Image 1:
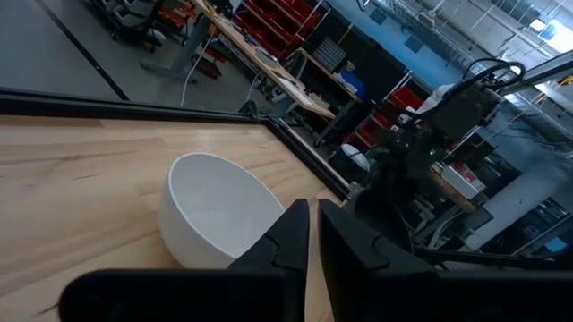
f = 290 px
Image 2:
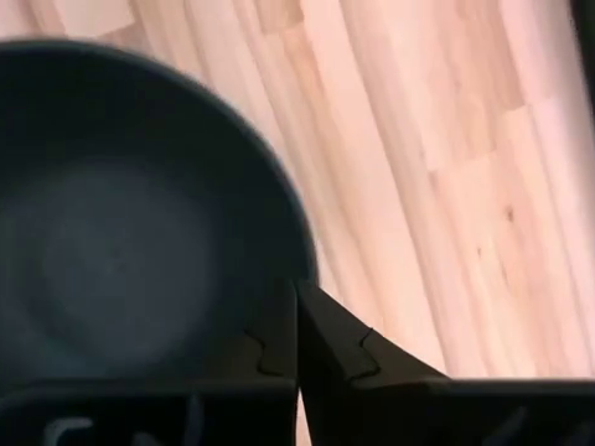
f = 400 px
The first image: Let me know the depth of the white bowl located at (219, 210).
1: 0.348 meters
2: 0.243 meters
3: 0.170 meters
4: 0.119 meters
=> 1
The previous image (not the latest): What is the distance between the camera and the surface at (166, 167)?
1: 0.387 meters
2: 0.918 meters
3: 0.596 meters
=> 1
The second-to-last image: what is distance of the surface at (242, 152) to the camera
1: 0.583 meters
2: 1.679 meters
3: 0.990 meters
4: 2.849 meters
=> 1
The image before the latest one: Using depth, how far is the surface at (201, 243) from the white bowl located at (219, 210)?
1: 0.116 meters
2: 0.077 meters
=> 1
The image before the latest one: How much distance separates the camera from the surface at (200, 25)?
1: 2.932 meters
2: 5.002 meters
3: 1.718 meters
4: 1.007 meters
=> 1
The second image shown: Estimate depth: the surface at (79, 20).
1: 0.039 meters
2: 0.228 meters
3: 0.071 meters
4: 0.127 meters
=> 2
